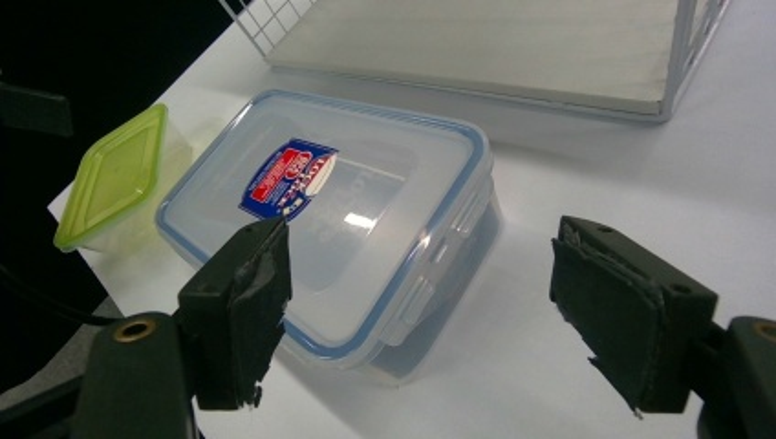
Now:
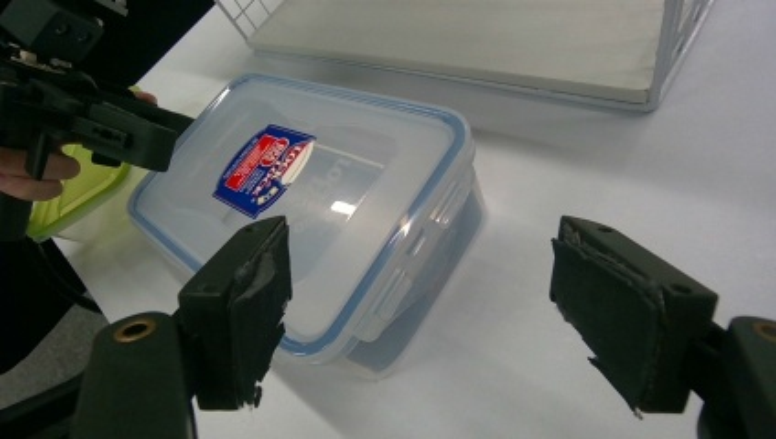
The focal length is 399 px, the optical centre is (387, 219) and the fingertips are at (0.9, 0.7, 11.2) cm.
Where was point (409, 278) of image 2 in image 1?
[431, 285]
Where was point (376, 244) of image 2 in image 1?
[399, 252]
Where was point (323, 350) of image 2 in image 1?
[349, 354]
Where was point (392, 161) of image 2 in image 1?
[412, 174]
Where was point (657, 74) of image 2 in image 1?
[669, 85]
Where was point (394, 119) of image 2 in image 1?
[414, 133]
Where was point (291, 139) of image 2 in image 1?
[314, 152]
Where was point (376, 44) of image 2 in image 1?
[392, 60]
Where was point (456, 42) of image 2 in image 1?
[471, 58]
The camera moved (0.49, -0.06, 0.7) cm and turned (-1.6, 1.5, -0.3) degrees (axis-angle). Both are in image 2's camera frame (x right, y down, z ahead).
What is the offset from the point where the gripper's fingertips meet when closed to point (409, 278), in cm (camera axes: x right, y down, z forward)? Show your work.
In image 1: (431, 285)
Lens distortion: small
Corrected for the turn = (431, 285) rotated by (1.6, -1.5, 0.3) degrees = (420, 274)
Shift in x = 420 - 409 = 11 px
Pixels from centre = 420 - 387 = 33 px
Depth = (focal length * move right - pixels from centre * move ahead) / shift = (399 * 0.49 - 33 * 0.7) / 11 = (195.51 - 23.1) / 11 = 172.41 / 11 = 15.7 cm
Right of the camera = (x - centre x) * depth / focal length = (409 - 387) * 15.7 / 399 = 0.9 cm
Down from the camera = (y - centre y) * depth / focal length = (278 - 219) * 15.7 / 399 = 2.3 cm
From the fingertips = (right, down, depth) - fingertips = (0.9, 2.3, 15.7) - (0.9, 0.7, 11.2) = (0.0, 1.6, 4.5) cm
Between the fingers? no
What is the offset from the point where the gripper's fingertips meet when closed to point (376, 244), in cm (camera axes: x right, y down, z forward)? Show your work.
In image 1: (399, 252)
Lens distortion: small
Corrected for the turn = (399, 252) rotated by (1.6, -1.5, 0.3) degrees = (388, 241)
Shift in x = 388 - 376 = 12 px
Pixels from centre = 388 - 387 = 1 px
Depth = (focal length * move right - pixels from centre * move ahead) / shift = (399 * 0.49 - 1 * 0.7) / 12 = (195.51 - 0.7) / 12 = 194.81 / 12 = 16.2 cm
Right of the camera = (x - centre x) * depth / focal length = (376 - 387) * 16.2 / 399 = -0.4 cm
Down from the camera = (y - centre y) * depth / focal length = (244 - 219) * 16.2 / 399 = 1.0 cm
From the fingertips = (right, down, depth) - fingertips = (-0.4, 1.0, 16.2) - (0.9, 0.7, 11.2) = (-1.3, 0.3, 5.0) cm
Between the fingers? no
